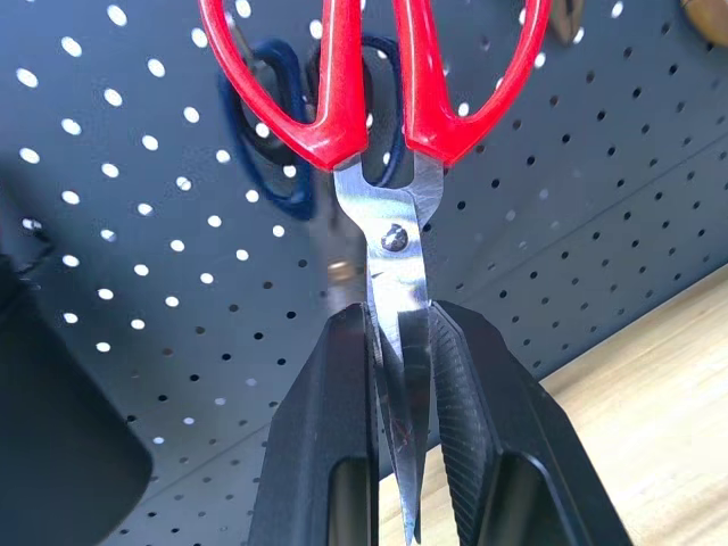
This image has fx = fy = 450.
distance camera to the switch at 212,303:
no switch in this image
blades pixel:
393,284
depth at the spot at pixel 439,324:
0.090m
spatial distance the spot at pixel 360,323 to the spot at pixel 83,193:
0.187m
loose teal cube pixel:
not found
